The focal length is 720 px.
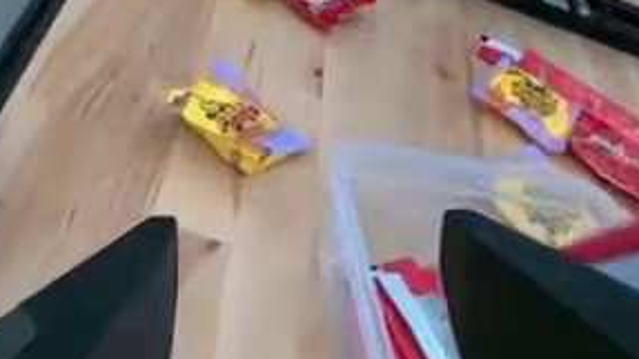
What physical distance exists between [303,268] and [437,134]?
177 millimetres

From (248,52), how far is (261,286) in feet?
0.636

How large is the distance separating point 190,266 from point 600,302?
11.82 inches

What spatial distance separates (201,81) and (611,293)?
0.390 meters

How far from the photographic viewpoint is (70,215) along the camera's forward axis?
0.352 meters

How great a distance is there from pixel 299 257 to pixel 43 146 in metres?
0.150

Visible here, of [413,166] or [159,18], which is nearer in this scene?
[413,166]

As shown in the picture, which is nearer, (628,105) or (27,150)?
(27,150)

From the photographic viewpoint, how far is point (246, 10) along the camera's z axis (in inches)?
21.18

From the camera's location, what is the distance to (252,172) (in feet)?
1.374

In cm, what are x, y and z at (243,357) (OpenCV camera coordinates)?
(-3.6, 8.2, 34.1)

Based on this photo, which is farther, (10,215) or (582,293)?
(10,215)

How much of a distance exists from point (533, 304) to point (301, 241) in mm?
323

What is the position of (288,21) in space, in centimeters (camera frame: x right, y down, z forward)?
(-2.5, -12.2, 55.0)

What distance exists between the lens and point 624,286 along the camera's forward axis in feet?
0.278

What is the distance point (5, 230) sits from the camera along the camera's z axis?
0.330 m

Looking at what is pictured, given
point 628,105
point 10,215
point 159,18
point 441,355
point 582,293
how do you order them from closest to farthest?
point 582,293 → point 10,215 → point 441,355 → point 159,18 → point 628,105

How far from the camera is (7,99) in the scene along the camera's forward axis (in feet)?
1.258

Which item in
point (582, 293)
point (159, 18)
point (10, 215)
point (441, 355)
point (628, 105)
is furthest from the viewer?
point (628, 105)

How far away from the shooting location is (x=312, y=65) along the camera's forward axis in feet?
1.711

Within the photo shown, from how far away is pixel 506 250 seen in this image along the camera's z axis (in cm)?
9.3

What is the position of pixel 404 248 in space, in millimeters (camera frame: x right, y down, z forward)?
(48, 39, 432)

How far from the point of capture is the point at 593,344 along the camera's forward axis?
7.3 cm
